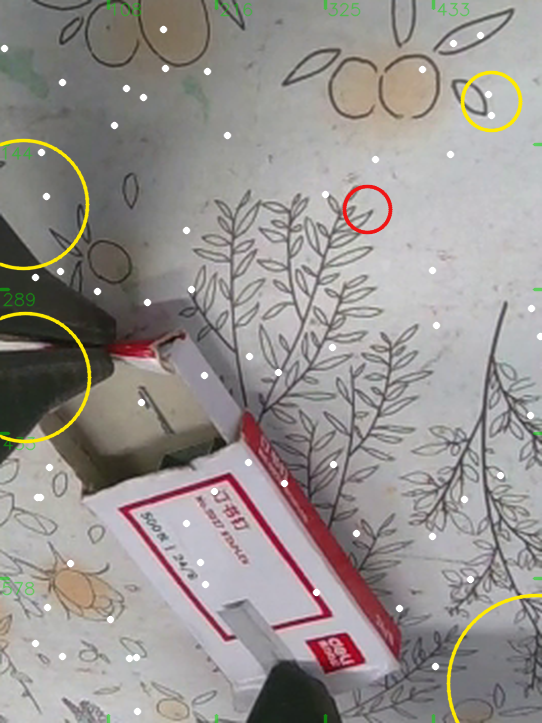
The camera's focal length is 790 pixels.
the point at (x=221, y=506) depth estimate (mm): 151
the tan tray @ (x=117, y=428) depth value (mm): 158
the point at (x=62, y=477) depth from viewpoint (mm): 170
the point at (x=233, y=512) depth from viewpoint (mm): 152
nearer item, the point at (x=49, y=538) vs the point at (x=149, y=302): point at (x=149, y=302)
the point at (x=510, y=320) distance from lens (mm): 140
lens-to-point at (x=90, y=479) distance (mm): 162
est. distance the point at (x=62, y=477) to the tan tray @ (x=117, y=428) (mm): 23
